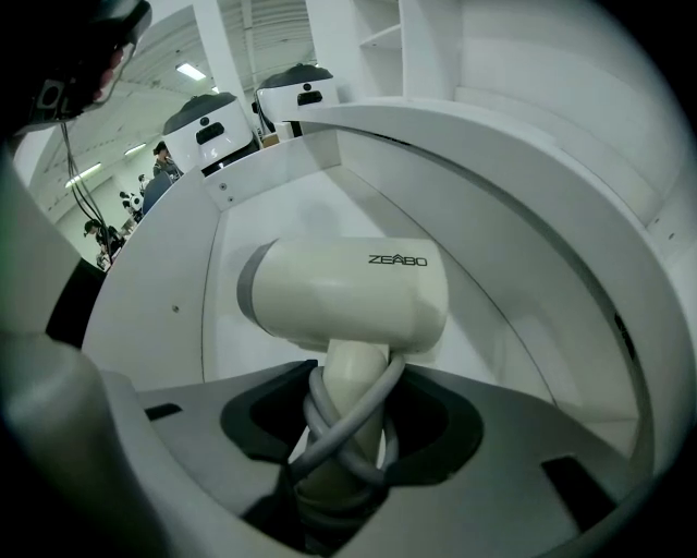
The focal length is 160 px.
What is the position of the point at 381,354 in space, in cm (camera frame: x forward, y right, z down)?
(8.8, 1.9, 4.4)

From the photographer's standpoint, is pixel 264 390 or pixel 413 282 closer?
pixel 264 390

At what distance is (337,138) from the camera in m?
0.280

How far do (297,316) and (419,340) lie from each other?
0.070m

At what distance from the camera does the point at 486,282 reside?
134 mm

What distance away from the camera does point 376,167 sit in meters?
0.220

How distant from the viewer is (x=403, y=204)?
20.7 cm

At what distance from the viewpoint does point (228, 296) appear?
0.580ft

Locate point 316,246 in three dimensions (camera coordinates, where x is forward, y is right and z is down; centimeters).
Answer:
(9.6, -1.9, -1.8)

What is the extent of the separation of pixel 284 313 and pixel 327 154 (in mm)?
353

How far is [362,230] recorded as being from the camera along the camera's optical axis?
208mm

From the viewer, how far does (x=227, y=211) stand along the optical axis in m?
0.292

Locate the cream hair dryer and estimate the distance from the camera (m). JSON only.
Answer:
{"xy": [342, 293], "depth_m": 0.085}

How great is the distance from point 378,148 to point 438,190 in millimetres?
114

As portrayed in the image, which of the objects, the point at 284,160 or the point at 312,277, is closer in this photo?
the point at 312,277

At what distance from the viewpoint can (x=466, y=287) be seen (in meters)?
0.147

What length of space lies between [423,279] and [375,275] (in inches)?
1.00

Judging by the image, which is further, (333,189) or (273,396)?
(333,189)
